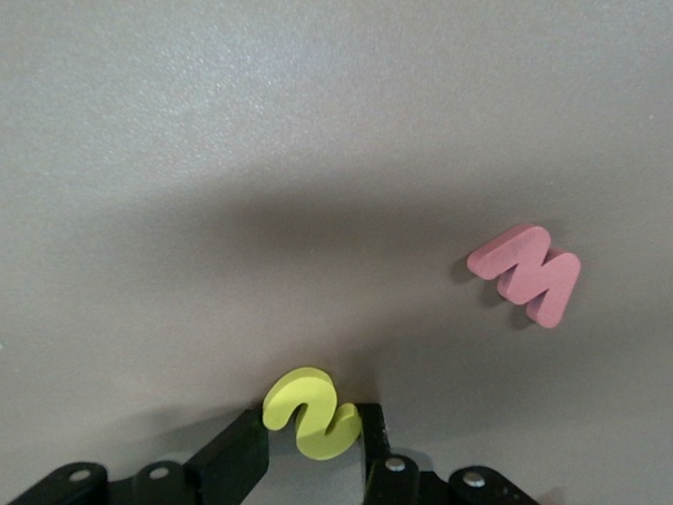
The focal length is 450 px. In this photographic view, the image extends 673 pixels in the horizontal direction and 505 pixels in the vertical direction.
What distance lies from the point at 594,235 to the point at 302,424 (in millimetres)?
113

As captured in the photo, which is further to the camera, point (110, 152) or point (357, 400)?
point (357, 400)

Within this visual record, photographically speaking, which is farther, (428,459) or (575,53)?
(428,459)

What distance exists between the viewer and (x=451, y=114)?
13.4 centimetres

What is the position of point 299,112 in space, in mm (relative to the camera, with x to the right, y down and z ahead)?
(-11, -41, 130)

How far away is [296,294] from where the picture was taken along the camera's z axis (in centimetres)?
14.1

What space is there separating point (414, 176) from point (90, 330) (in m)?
0.111

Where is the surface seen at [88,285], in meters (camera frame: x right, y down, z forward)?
(-0.076, 0.010, 0.135)

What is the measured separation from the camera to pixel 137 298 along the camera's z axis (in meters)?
0.137

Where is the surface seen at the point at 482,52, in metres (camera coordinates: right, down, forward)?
(0.043, -0.059, 0.131)

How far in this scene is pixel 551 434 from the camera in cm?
16.0

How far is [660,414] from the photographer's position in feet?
0.533

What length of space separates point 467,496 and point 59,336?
4.96 inches

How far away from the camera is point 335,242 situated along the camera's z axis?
0.139 metres

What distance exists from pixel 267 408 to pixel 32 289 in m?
0.081

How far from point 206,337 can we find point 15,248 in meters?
0.062

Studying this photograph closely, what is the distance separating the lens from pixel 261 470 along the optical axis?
0.150m

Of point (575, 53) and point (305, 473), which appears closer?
point (575, 53)

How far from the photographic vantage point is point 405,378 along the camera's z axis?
151 millimetres

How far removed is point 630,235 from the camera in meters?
0.147
